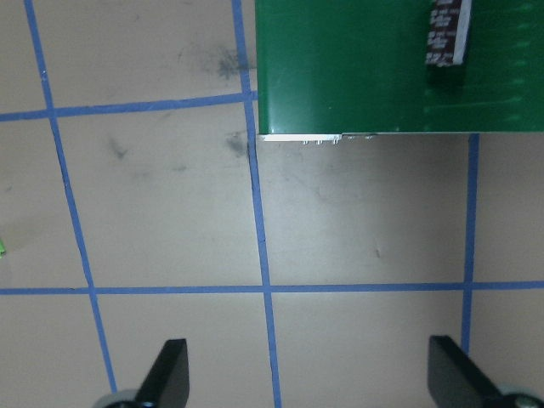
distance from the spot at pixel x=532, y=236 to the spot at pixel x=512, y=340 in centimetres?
approx. 13 cm
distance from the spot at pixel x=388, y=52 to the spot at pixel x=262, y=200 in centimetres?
approx. 21 cm
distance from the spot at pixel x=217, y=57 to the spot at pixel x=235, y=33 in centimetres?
approx. 3 cm
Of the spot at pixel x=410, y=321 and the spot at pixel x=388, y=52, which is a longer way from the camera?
the spot at pixel x=410, y=321
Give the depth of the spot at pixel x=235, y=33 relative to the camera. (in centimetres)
approx. 42 cm
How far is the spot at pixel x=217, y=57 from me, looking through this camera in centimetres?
approx. 43 cm
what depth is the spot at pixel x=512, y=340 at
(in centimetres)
approx. 47 cm
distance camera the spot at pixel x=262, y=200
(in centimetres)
approx. 47 cm
